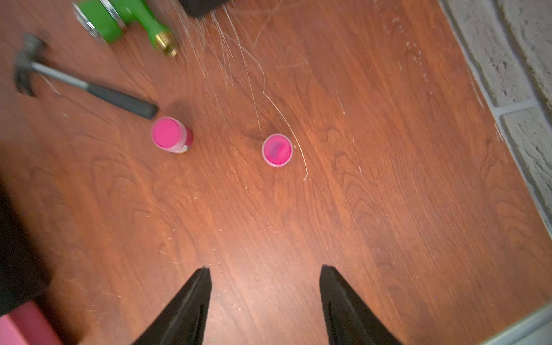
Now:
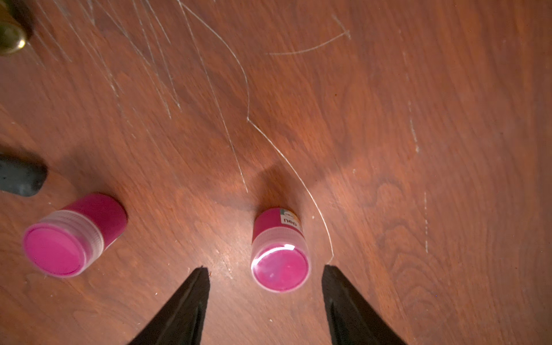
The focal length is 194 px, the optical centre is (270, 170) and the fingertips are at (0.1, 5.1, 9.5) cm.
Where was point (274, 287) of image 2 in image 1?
[274, 162]
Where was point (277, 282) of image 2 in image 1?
[276, 157]
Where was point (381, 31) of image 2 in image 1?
[320, 62]
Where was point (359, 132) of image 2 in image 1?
[315, 102]
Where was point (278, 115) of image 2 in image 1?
[278, 92]
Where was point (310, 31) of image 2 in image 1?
[291, 59]
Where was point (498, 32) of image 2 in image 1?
[367, 66]
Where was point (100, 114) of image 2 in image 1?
[194, 86]
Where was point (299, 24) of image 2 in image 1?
[287, 56]
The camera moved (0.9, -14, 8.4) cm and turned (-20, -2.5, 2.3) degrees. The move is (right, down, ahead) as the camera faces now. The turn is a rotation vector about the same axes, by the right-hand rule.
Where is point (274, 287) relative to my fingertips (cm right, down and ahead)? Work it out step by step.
Same point in image 1: (274, 162)
Lens distortion: small
Without the rotation = (274, 162) rotated by (20, 2.5, -2.3) degrees = (281, 90)
Parallax in y = 90 - 287 = -197 px
Pixels from centre = 90 - 170 = -80 px
Depth = (focal length · move down - pixels from centre · move ahead) / parallax = (194 · (-14) - (-80) · 8.4) / (-197) = (-2716 - (-672)) / (-197) = -2044 / (-197) = 10.4 cm
Right of the camera ≈ 0.2 cm
Down from the camera ≈ 5.9 cm
From the fingertips = (right, down, depth) - fingertips = (0.2, 5.9, 10.4) - (0.1, 5.1, 9.5) = (0.1, 0.8, 0.9) cm
Between the fingers? maybe
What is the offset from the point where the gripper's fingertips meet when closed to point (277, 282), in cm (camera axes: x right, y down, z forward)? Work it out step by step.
Same point in image 1: (276, 157)
Lens distortion: small
Without the rotation = (276, 157) rotated by (20, 2.5, -2.3) degrees = (283, 84)
Parallax in y = 84 - 282 = -198 px
Pixels from centre = 84 - 170 = -86 px
Depth = (focal length · move down - pixels from centre · move ahead) / parallax = (194 · (-14) - (-86) · 8.4) / (-198) = (-2716 - (-722.4)) / (-198) = -1993.6 / (-198) = 10.1 cm
Right of the camera ≈ 0.4 cm
Down from the camera ≈ 5.4 cm
From the fingertips = (right, down, depth) - fingertips = (0.4, 5.4, 10.1) - (0.1, 5.1, 9.5) = (0.3, 0.3, 0.6) cm
Between the fingers? yes
